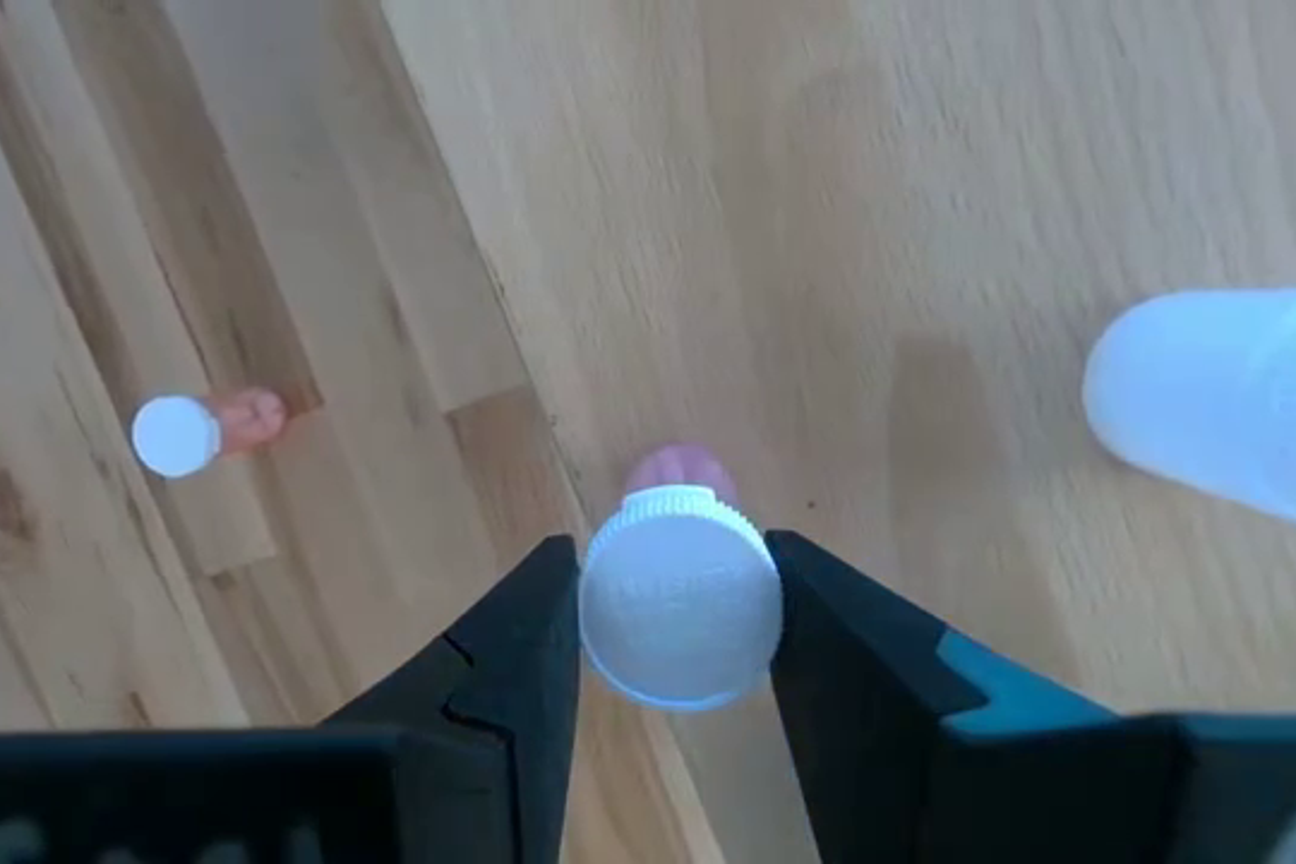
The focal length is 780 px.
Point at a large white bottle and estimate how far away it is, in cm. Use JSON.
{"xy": [1237, 394], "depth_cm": 11.1}
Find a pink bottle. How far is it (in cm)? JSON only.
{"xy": [678, 596], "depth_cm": 9.5}
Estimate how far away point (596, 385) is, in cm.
15.3
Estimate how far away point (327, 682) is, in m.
0.34
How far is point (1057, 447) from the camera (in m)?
0.15
